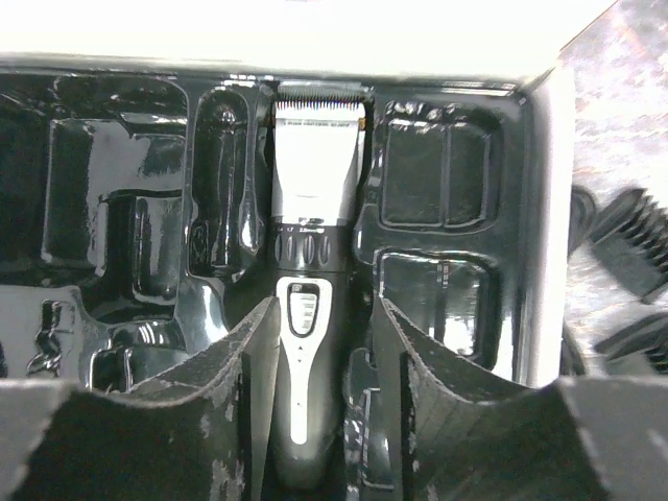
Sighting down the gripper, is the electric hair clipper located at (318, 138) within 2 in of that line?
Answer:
Yep
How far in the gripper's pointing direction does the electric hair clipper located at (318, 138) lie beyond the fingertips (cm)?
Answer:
7.7 cm
